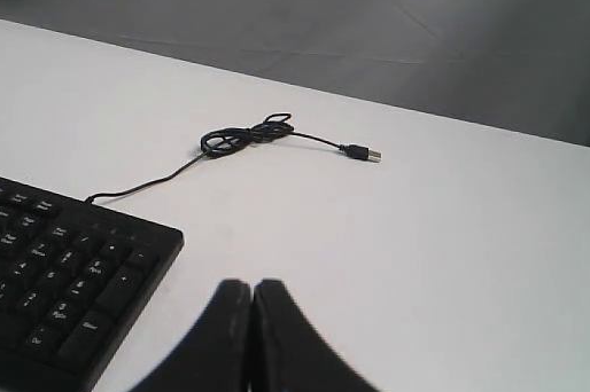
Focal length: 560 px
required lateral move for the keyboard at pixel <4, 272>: Left.
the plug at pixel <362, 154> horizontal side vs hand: Right.
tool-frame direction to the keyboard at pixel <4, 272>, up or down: Down.
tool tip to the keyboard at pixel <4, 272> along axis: 19.2 cm.
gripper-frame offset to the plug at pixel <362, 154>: Right 11.4 cm / down 7.8 cm / forward 40.7 cm.
